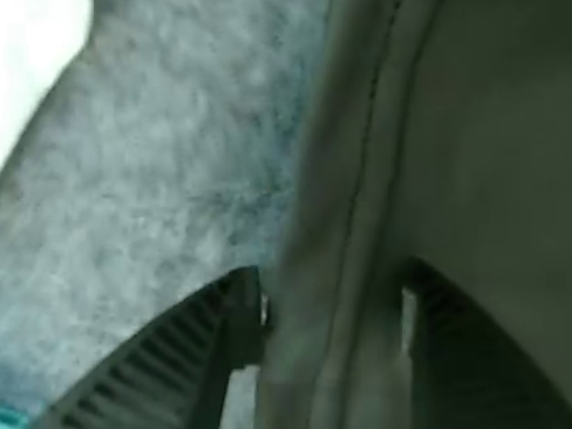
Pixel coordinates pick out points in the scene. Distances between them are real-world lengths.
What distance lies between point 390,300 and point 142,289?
49 millimetres

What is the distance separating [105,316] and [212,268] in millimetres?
25

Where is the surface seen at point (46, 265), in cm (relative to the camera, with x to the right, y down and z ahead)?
(-4.6, 1.0, 12.3)

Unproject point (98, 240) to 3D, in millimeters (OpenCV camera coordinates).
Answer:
(-35, 5, 121)

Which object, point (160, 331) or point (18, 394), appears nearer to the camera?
point (160, 331)

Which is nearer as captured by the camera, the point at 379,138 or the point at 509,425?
the point at 509,425

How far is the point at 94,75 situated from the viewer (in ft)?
0.348

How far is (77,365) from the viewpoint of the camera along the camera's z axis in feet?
0.442

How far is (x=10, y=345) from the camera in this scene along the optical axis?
130mm

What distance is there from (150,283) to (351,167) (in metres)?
0.047

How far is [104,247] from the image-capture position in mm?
122

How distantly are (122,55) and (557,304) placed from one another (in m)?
0.091

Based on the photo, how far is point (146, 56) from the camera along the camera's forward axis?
0.105m

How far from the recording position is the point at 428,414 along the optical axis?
0.088 meters

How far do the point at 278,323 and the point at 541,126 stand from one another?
59 mm

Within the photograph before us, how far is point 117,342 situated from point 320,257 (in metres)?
0.048

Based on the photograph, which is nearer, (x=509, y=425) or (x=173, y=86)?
(x=509, y=425)

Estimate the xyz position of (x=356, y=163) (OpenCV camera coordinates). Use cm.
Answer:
(1.2, -0.9, 10.8)

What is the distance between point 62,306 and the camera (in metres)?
0.127

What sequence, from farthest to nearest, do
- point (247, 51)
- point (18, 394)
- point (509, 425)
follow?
point (18, 394)
point (247, 51)
point (509, 425)

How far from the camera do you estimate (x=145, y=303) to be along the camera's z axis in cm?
12.8

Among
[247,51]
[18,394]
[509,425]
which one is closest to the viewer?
[509,425]

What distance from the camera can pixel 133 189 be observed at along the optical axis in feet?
0.381
